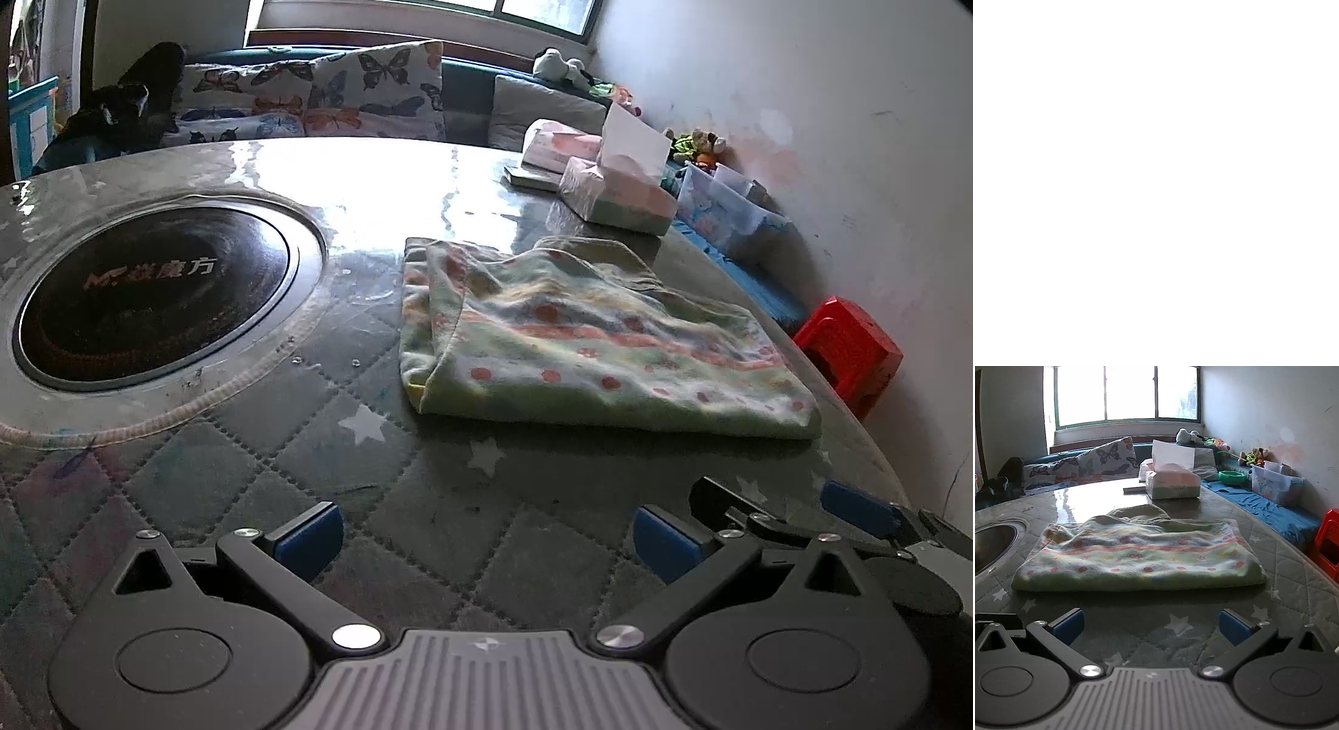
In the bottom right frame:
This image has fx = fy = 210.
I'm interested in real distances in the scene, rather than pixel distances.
**Between pixel (1031, 478) and pixel (1087, 703), what's the distance?**
2.17 m.

**Which object, pixel (1059, 448) or pixel (1009, 436), has more distance to the camera?**
Pixel (1059, 448).

**From the camera, how far is pixel (1148, 418)?**
2.60 m.

**the depth at pixel (1087, 703)?**
0.04 m.

**Along the viewing direction, how far away is pixel (1255, 468)?**
1.57 m.

**Distance of pixel (1059, 448) relative to pixel (1255, 468)?**
2.07 m.

